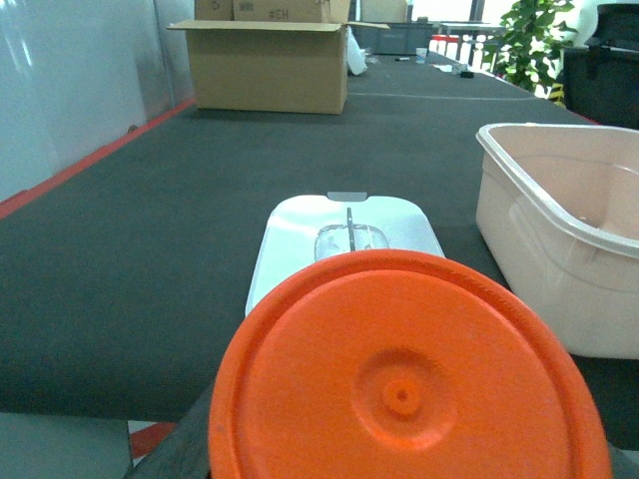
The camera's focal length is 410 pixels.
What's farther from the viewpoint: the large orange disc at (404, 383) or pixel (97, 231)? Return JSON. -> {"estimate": "pixel (97, 231)"}
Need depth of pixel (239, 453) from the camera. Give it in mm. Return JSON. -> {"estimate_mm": 66}
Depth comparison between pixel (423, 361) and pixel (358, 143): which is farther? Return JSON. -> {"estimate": "pixel (358, 143)"}
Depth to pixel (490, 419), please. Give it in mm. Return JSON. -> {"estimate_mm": 69}
